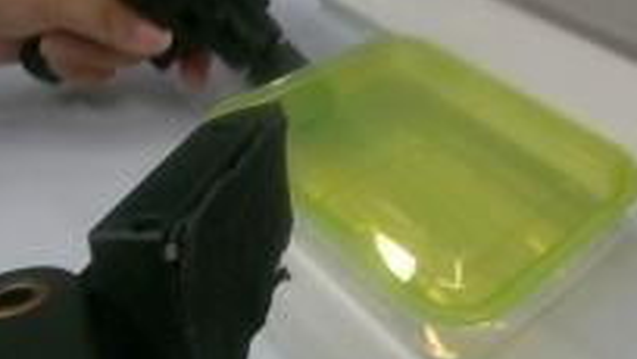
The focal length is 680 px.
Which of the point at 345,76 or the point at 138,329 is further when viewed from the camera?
the point at 345,76

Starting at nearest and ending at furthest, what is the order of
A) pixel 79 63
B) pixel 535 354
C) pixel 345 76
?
1. pixel 535 354
2. pixel 345 76
3. pixel 79 63

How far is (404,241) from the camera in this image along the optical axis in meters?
0.290

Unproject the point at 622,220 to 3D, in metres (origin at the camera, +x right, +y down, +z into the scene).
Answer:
(0.110, 0.015, 0.232)

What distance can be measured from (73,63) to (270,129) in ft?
0.916

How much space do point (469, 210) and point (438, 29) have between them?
0.140 m

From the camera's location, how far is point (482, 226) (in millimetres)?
291

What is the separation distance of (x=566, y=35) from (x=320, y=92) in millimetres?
163

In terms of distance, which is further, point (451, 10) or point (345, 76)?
point (451, 10)

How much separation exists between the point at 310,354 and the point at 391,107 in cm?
12.3

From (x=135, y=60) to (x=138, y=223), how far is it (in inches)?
11.61

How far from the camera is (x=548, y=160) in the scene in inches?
10.81

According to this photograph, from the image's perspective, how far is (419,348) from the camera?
252mm

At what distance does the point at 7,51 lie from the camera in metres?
0.355

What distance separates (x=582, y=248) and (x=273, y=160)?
0.512 feet

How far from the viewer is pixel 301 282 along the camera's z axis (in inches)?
11.15

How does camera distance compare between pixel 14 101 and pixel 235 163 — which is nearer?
pixel 235 163

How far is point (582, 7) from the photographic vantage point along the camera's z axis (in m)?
0.397

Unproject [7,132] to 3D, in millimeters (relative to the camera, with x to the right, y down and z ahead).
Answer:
(-154, -25, 380)

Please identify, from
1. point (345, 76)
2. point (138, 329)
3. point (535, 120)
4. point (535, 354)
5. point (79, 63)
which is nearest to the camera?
point (138, 329)

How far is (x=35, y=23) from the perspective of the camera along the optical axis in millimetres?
331

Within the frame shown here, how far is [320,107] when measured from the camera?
31.3 cm

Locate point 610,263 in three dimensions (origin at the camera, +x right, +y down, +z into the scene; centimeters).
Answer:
(12.1, 3.6, 26.8)
